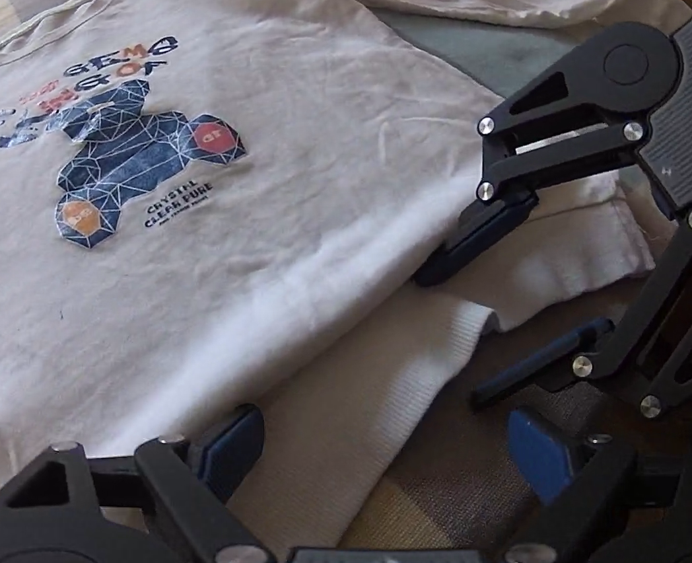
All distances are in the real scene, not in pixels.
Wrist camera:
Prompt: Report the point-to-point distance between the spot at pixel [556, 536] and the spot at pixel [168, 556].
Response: 0.055 metres

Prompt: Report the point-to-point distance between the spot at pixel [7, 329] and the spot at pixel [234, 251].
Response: 0.107 metres

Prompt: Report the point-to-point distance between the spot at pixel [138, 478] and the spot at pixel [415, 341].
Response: 0.126 metres

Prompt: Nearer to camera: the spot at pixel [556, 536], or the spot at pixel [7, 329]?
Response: the spot at pixel [556, 536]

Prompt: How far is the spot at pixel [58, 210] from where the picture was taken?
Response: 0.213 metres

